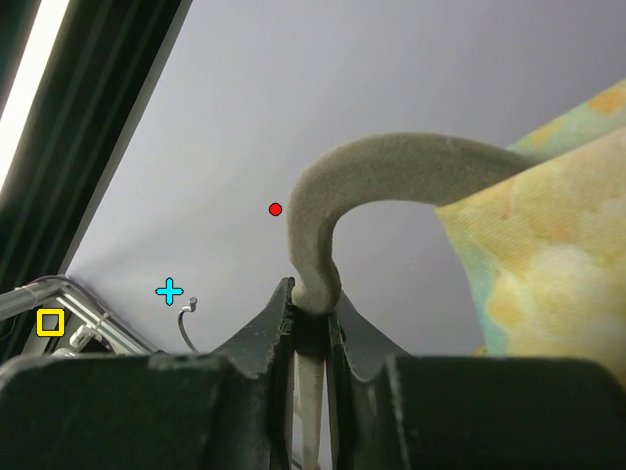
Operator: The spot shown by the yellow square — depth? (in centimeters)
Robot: 254.1 cm or so.
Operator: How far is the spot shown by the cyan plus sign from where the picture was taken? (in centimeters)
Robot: The depth is 70.9 cm.
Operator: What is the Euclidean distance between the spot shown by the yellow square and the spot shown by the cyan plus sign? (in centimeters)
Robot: The distance is about 242.0 cm.
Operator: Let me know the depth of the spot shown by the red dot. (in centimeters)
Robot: Roughly 62.3 cm from the viewpoint.
